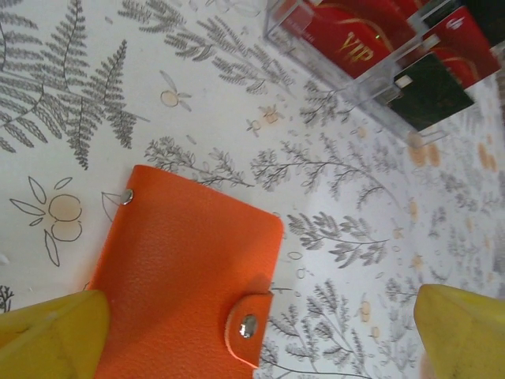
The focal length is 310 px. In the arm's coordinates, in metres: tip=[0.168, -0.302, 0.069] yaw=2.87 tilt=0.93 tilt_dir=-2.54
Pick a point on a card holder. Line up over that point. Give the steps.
Card holder: at (182, 269)
Where the gripper would land: (197, 292)
Error right in the image ~ -0.007 m
Error up in the image ~ 0.010 m
Image right, in the arm's axes = (cos(yaw), sin(yaw)) = (cos(2.87), sin(2.87)) = (-0.963, 0.268)
Image up, in the arm's axes = (-sin(yaw), cos(yaw)) = (-0.268, -0.963)
Move = error right * image right + error up * image up = -0.007 * (-0.963, 0.268) + 0.010 * (-0.268, -0.963) = (0.004, -0.012) m
Goal = tip + move = (0.168, -0.302) + (0.004, -0.012) = (0.172, -0.314) m
Distance to move = sqrt(0.004**2 + (-0.012)**2) = 0.013 m
Lined up already (within 0.02 m)? 0.013 < 0.02, so yes
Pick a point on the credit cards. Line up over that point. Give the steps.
Credit cards: at (347, 35)
Where the gripper would land: (197, 292)
Error right in the image ~ 0.102 m
Error up in the image ~ 0.160 m
Image right, in the arm's axes = (cos(yaw), sin(yaw)) = (cos(2.87), sin(2.87)) = (-0.963, 0.268)
Image up, in the arm's axes = (-sin(yaw), cos(yaw)) = (-0.268, -0.963)
Move = error right * image right + error up * image up = 0.102 * (-0.963, 0.268) + 0.160 * (-0.268, -0.963) = (-0.141, -0.127) m
Goal = tip + move = (0.168, -0.302) + (-0.141, -0.127) = (0.027, -0.429) m
Distance to move = sqrt((-0.141)**2 + (-0.127)**2) = 0.190 m
Lined up already (within 0.02 m)? 0.190 >= 0.02, so no
